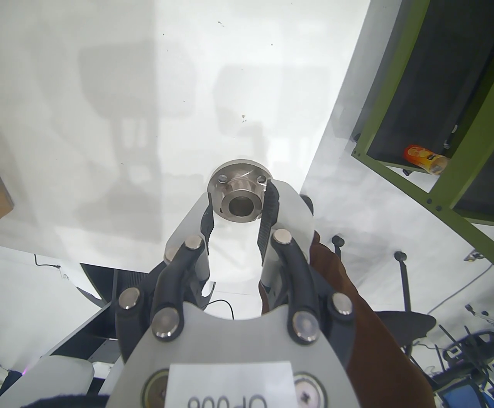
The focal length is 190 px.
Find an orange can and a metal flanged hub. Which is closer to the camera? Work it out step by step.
Orange can: pixel (423, 156), depth ≈ 58.4 cm
Metal flanged hub: pixel (239, 194), depth ≈ 13.2 cm
Compare the depths: 13.2 < 58.4
Closer: metal flanged hub
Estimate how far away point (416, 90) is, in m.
0.523
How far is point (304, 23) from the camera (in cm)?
9.7
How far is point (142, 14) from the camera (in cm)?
9.5
